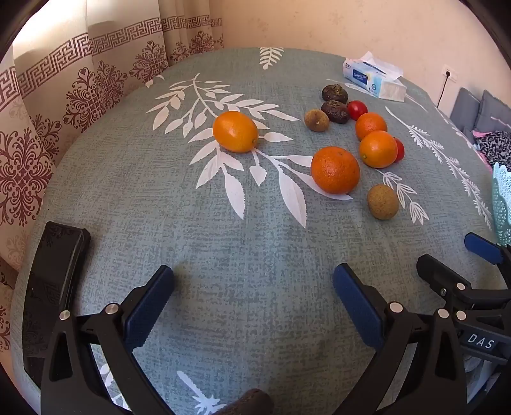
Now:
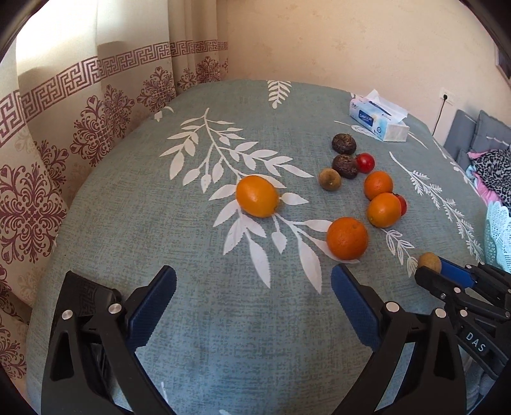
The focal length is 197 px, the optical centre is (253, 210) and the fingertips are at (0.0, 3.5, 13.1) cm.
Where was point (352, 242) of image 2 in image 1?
[338, 169]
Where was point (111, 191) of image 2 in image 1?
[96, 146]
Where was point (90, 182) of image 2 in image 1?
[78, 142]
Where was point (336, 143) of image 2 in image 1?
[326, 93]
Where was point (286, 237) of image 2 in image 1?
[266, 170]
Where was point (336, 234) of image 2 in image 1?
[320, 161]
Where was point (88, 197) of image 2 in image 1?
[75, 154]
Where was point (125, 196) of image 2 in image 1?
[108, 149]
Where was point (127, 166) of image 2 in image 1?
[114, 125]
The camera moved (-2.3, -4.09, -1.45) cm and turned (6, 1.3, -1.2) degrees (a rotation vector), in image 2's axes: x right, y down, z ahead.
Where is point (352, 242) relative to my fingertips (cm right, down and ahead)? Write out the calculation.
In image 1: (338, 169)
Lens distortion: too large to triangulate
Depth by eye ≈ 14.7 cm
Right of the camera ≈ 8.2 cm
Down from the camera ≈ 2.6 cm
From the fingertips = (right, down, depth) - fingertips = (8.2, 2.6, 14.7) - (0.0, 3.5, 13.1) = (8.2, -0.9, 1.6) cm
Would closing now pinch that exact spot? no
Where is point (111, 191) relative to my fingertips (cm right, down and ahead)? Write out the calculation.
In image 1: (96, 146)
Lens distortion: too large to triangulate
Depth by eye ≈ 19.8 cm
Right of the camera ≈ -17.6 cm
Down from the camera ≈ -2.4 cm
From the fingertips = (right, down, depth) - fingertips = (-17.6, -2.4, 19.8) - (0.0, 3.5, 13.1) = (-17.6, -5.9, 6.7) cm
Would closing now pinch that exact spot? no
